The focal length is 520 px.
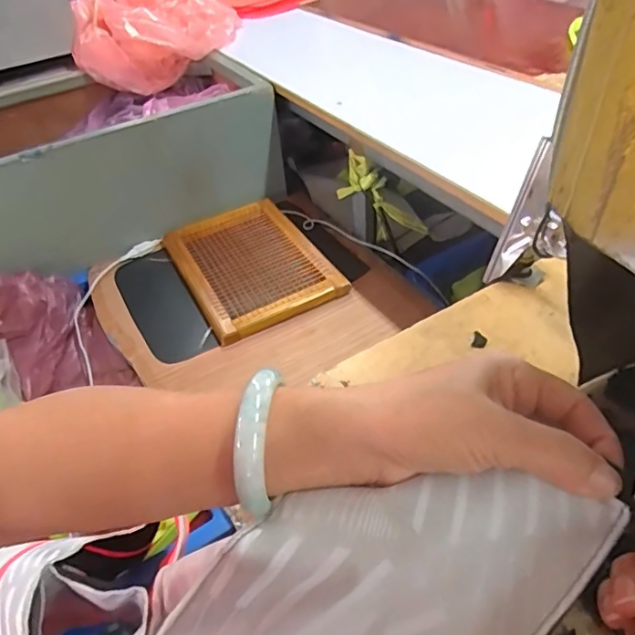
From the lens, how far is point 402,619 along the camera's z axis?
0.240 meters

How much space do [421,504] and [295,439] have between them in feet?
0.213

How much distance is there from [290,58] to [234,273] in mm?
655

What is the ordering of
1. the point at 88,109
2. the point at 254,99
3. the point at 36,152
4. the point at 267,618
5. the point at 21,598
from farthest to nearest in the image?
1. the point at 88,109
2. the point at 254,99
3. the point at 36,152
4. the point at 21,598
5. the point at 267,618

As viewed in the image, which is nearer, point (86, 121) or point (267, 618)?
point (267, 618)

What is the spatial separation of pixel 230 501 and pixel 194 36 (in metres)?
1.077

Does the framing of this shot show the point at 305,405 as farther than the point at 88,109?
No

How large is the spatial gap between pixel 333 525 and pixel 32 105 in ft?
3.785

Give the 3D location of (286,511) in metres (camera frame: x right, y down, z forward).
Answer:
(-0.016, 0.096, 0.260)

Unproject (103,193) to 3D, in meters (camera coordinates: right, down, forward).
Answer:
(-0.381, -0.220, 0.914)

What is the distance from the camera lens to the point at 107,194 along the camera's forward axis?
91.8cm

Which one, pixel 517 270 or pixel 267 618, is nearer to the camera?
pixel 267 618

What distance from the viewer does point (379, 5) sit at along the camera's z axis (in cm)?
154.1

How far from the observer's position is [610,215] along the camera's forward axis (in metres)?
0.183

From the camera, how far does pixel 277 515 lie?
0.858 feet

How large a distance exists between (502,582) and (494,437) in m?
0.066

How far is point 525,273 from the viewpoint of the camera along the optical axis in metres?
0.524

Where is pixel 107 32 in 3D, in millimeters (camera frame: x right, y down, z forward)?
(-436, -591, 1058)

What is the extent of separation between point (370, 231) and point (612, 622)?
2.638 feet

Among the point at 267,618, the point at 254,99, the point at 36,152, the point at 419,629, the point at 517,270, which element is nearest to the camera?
the point at 419,629

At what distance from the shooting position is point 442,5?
1.623m

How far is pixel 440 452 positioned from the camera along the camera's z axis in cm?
22.8

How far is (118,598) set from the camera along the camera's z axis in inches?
14.65
